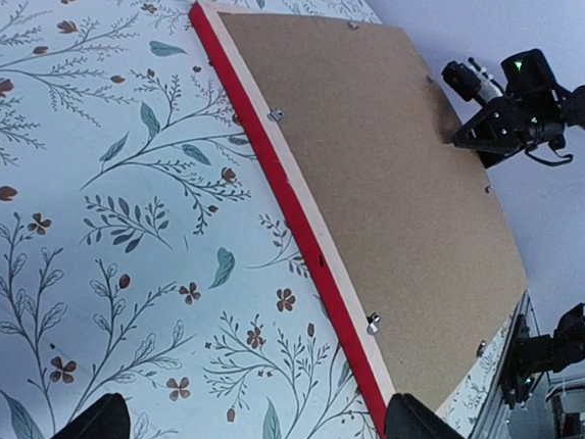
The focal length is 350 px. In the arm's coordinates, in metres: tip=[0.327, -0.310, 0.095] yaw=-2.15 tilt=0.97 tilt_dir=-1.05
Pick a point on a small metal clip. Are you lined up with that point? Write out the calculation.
Small metal clip: at (276, 114)
Spot straight below the gripper: (158, 394)
Gap right in the picture ≈ 0.064 m
Gap up in the picture ≈ 0.197 m
Picture right, in the arm's axes = (cos(yaw), sin(yaw)) = (cos(-2.15), sin(-2.15)) = (-0.547, -0.837)
Picture up, in the arm's axes = (-sin(yaw), cos(yaw)) = (0.837, -0.547)
Move = gap right × picture right + gap up × picture up = 0.064 × (-0.547, -0.837) + 0.197 × (0.837, -0.547) = (0.130, -0.161) m
New position = tip + move = (0.327, -0.310) + (0.130, -0.161) = (0.457, -0.471) m
Distance to move = √(0.130² + (-0.161)²) = 0.207 m
Lined up (within 0.02 m)? 0.207 ≥ 0.02, so no
